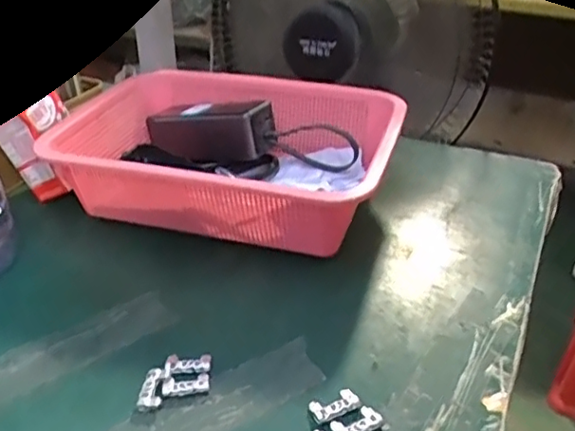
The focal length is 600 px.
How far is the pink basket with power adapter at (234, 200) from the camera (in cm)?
58.7
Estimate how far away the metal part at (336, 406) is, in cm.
37.9
